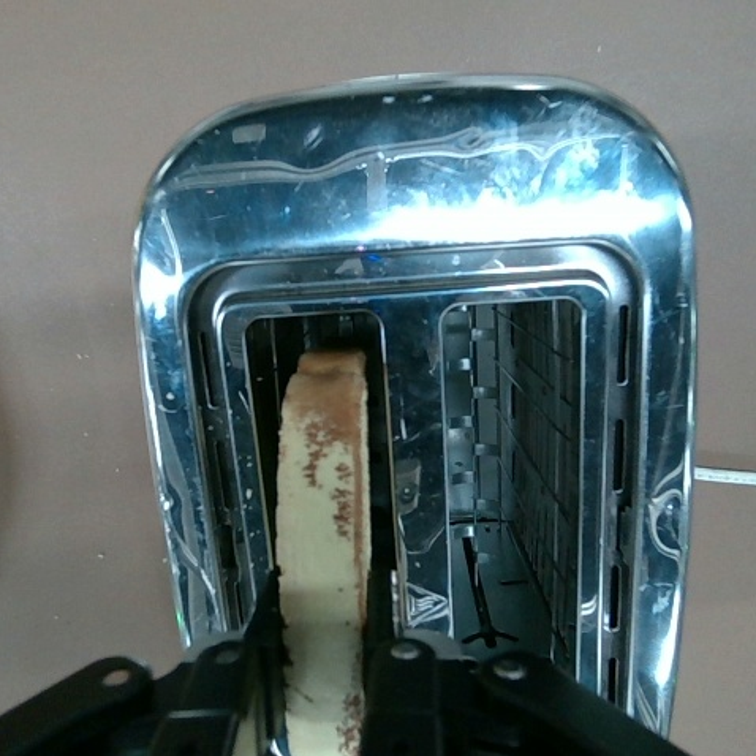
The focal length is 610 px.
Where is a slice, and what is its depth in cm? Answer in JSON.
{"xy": [325, 475], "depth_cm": 13.8}
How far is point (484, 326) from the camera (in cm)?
26.6
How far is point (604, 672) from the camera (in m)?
0.189
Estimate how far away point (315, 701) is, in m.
0.138
